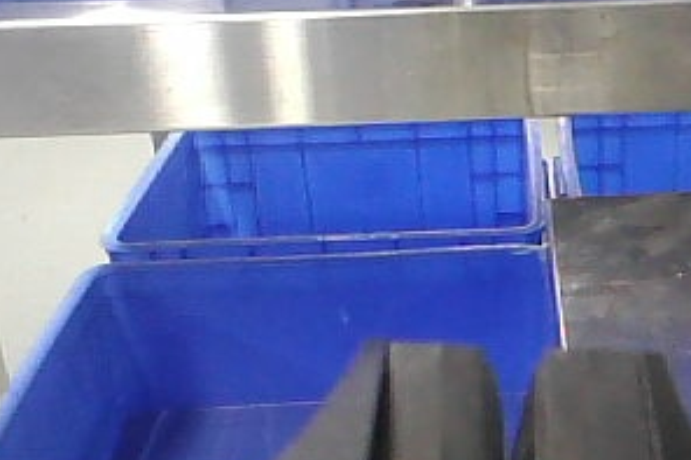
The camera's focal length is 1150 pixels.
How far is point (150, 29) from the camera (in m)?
0.56
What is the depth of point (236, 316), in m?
1.10
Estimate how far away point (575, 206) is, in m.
0.60
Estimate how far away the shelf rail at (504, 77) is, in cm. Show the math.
Physical size ≈ 5.8 cm
Edges: (502, 6), (506, 118)
Size in the image = √((506 − 502)² + (118 − 6)²) = 112 px
Distance from the camera = focal length × physical size / size in the image = 1150 × 5.8 / 112 = 59.6 cm
